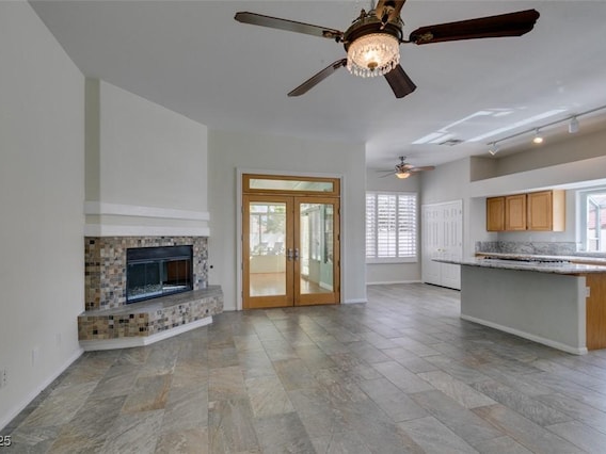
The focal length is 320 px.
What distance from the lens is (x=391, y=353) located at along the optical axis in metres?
3.74

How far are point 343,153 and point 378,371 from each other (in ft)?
13.9

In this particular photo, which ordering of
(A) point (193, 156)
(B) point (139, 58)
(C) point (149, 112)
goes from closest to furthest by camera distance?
1. (B) point (139, 58)
2. (C) point (149, 112)
3. (A) point (193, 156)

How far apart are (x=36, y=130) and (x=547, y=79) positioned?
531 centimetres

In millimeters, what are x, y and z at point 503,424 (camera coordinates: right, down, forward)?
(1425, 1414, 2355)

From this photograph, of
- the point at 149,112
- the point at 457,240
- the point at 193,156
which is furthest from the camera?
the point at 457,240

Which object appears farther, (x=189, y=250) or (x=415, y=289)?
(x=415, y=289)

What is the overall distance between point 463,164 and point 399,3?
687 cm

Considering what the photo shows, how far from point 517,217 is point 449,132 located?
110 inches

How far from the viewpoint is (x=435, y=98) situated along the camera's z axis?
171 inches

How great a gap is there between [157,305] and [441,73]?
4.43m

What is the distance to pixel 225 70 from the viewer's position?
11.7 ft

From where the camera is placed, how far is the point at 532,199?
6792 millimetres

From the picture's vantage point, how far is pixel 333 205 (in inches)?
246

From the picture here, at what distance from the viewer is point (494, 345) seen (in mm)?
4052

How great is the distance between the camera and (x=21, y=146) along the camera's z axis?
246 centimetres

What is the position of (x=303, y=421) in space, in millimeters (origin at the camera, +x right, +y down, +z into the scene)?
(0, 1426, 2362)

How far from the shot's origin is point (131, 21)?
2723 millimetres

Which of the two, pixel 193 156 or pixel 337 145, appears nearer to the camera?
pixel 193 156

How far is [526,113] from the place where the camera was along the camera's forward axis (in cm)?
492

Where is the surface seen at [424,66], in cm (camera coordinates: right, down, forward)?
(130, -173, 353)

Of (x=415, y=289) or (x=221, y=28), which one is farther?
(x=415, y=289)

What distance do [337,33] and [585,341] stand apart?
4.35 metres
